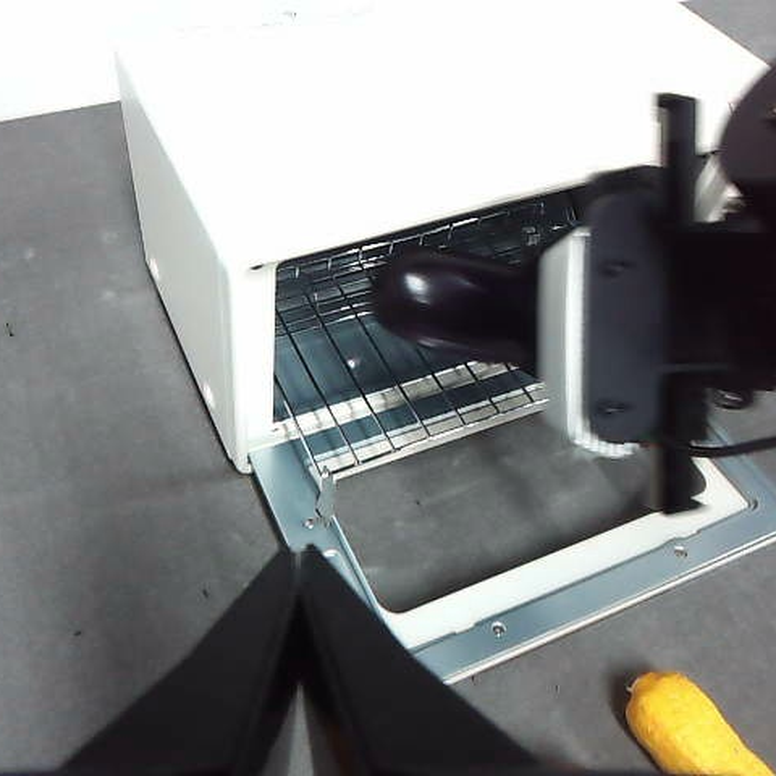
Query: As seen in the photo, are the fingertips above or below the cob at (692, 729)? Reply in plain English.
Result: In the photo, the fingertips are above the cob at (692, 729).
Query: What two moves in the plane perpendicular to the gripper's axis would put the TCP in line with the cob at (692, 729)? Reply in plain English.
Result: The sideways and vertical offset from the gripper's axis to the cob at (692, 729) is 19.3 cm right and 21.4 cm down.
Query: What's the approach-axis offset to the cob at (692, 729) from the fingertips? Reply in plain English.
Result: In the gripper's forward direction, the gap from the tips to the cob at (692, 729) measures 17.7 cm.
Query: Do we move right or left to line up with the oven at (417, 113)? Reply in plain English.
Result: In this image, the oven at (417, 113) sits on the gripper's right.
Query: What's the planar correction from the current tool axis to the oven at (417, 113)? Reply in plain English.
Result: In the gripper frame, pointing the fingers straight at the oven at (417, 113) calls for a shift of 6.0 cm right and 7.1 cm up.
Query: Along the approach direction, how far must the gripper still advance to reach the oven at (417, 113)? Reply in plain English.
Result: Measured along the approach axis, the fingertips are short of the oven at (417, 113) by 30.3 cm.
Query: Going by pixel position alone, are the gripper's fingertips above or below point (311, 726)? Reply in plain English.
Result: The gripper's fingertips appear above point (311, 726) in the photo.
